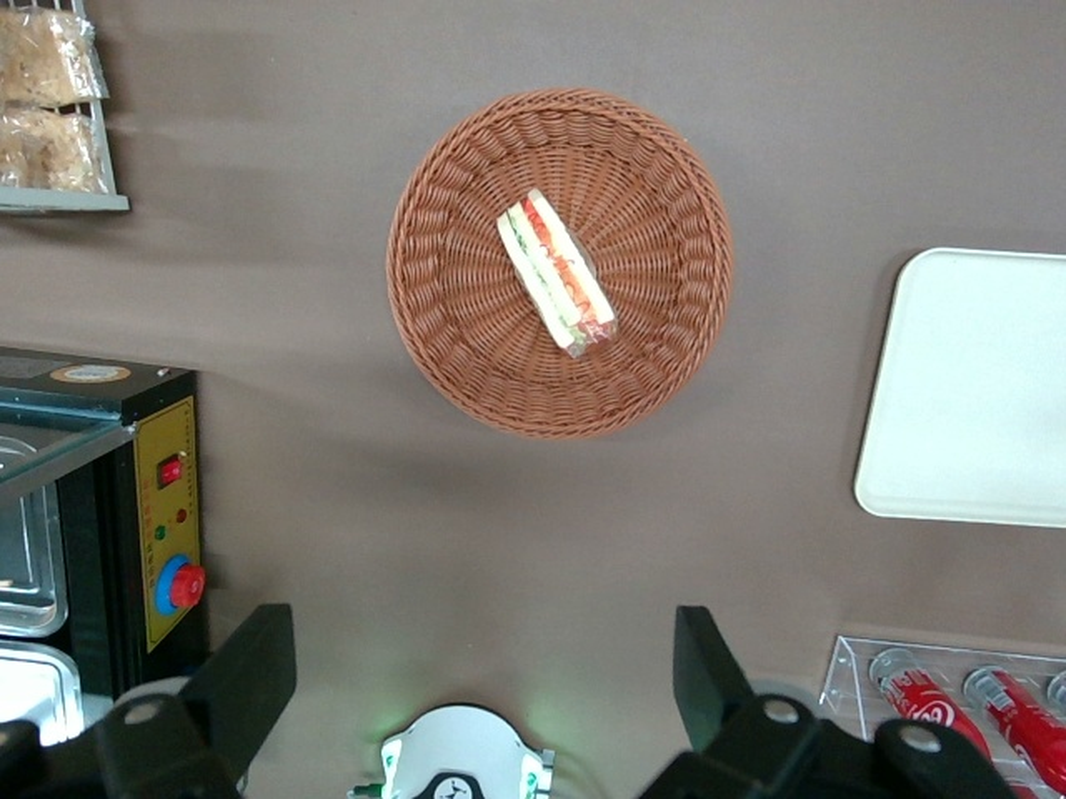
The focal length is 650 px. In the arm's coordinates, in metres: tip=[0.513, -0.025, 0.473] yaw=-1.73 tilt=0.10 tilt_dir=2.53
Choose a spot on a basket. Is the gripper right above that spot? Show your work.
Basket: at (562, 263)
Spot straight below the gripper: (542, 341)
Offset right in the image ≈ 0.018 m
Offset up in the image ≈ 0.075 m
Image right, in the arm's axes = (cos(yaw), sin(yaw)) = (cos(-1.73), sin(-1.73)) = (-0.159, -0.987)
Image up, in the arm's axes = (-sin(yaw), cos(yaw)) = (0.987, -0.159)
Move = offset right × image right + offset up × image up = 0.018 × (-0.159, -0.987) + 0.075 × (0.987, -0.159) = (0.071, -0.030) m
New position = tip + move = (0.513, -0.025) + (0.071, -0.030) = (0.584, -0.055) m
Length of the move = √(0.071² + (-0.030)²) = 0.077 m
Lined up (within 0.02 m)? 0.077 ≥ 0.02, so no
